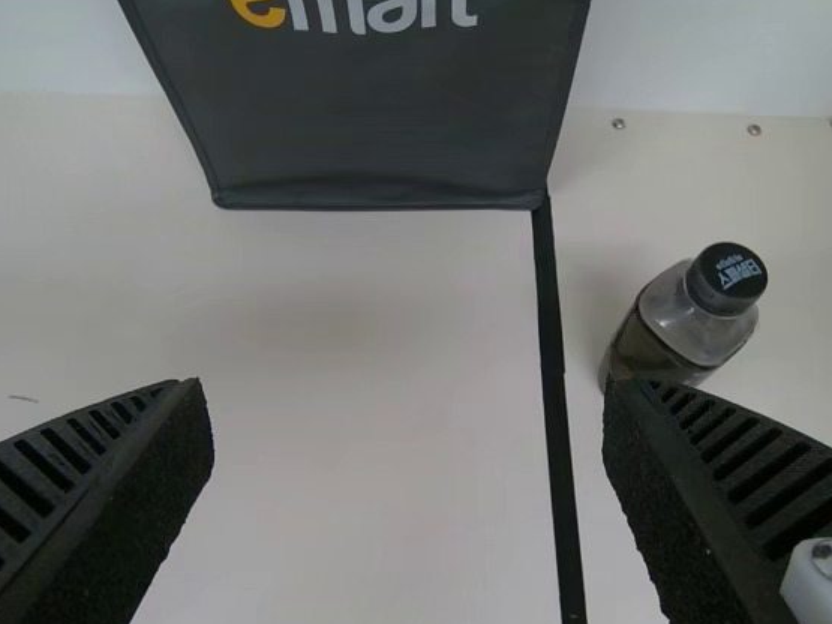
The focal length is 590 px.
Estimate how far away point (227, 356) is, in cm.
46.5
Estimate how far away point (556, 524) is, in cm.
42.1
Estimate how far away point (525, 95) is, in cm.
42.1
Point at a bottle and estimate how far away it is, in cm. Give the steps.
Location: (685, 318)
Edge pixels: (644, 288), (721, 365)
Size in the image = sqrt((721 - 644)^2 + (365 - 288)^2) = 109 px
Actual size ≈ 6.6 cm
Distance from the camera = focal length * actual size / size in the image = 590 * 6.6 / 109 = 35.7 cm
